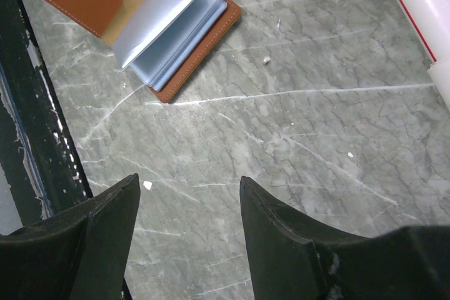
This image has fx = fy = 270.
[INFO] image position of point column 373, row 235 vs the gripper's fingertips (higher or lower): Lower.
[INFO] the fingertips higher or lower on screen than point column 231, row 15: Lower.
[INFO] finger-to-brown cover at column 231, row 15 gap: 0.15 m.
